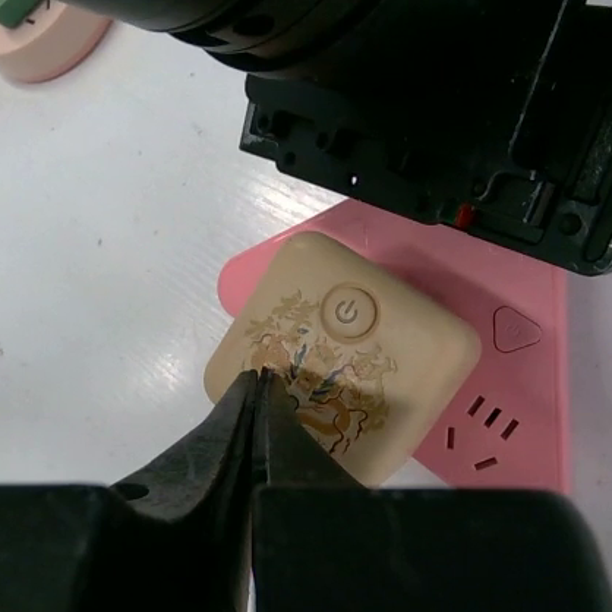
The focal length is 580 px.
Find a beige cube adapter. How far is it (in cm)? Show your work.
Pixel: (374, 359)
Endpoints: (247, 303), (434, 420)
Size in the image = sqrt((434 - 247)^2 + (420 - 303)^2) = 221 px
Actual size ≈ 6.1 cm
Depth = focal length * actual size / size in the image = 580 * 6.1 / 221 = 16.0 cm
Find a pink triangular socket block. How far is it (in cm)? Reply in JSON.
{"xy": [499, 435], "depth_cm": 18.6}
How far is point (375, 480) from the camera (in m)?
0.149
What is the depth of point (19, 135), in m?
0.336
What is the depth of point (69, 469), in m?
0.287
